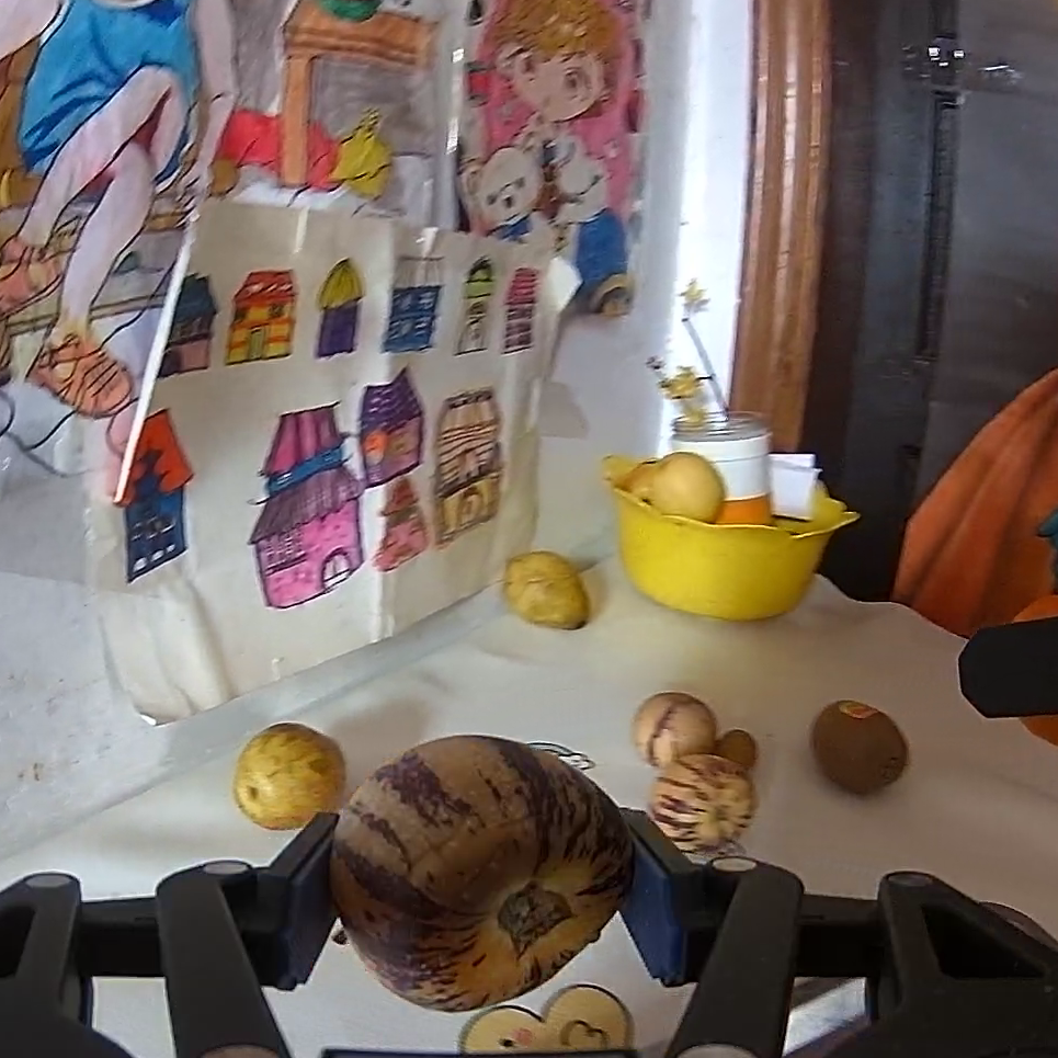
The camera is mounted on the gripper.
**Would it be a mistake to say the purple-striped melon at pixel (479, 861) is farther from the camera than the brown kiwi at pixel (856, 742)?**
Yes

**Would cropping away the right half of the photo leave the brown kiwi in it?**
No

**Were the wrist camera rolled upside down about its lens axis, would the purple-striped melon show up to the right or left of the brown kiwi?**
Right

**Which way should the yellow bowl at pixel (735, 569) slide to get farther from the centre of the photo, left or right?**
Right

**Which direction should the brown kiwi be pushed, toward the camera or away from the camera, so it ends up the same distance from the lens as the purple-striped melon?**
Toward the camera

